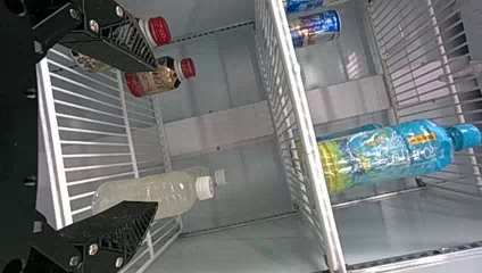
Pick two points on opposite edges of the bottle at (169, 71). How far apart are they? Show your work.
Real span ≈ 13.1 cm
Edge pixels: (129, 90), (193, 61)
Apparent span = √((193 - 129)² + (90 - 61)²) = 70 px
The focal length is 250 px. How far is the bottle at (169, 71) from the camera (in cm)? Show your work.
Depth = focal length · real span / apparent span = 250 · 13.1 / 70 = 46.8 cm
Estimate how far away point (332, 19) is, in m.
0.433
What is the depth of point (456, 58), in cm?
55.6
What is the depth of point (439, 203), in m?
0.431
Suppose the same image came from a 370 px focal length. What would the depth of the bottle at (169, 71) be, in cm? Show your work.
Depth = focal length · real span / apparent span = 370 · 13.1 / 70 = 69.2 cm
